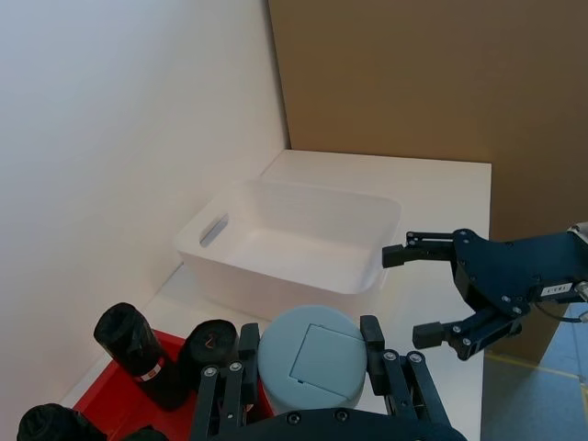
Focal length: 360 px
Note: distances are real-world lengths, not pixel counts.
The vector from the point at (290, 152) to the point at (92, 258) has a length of 58.3 centimetres.
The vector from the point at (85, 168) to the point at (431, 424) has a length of 48.2 centimetres.
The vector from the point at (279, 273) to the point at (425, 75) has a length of 49.7 centimetres.
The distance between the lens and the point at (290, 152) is 95.8 centimetres.
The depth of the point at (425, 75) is 73.4 centimetres.
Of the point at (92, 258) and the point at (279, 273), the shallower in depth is the point at (92, 258).
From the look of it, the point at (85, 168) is 46.3 centimetres from the camera.
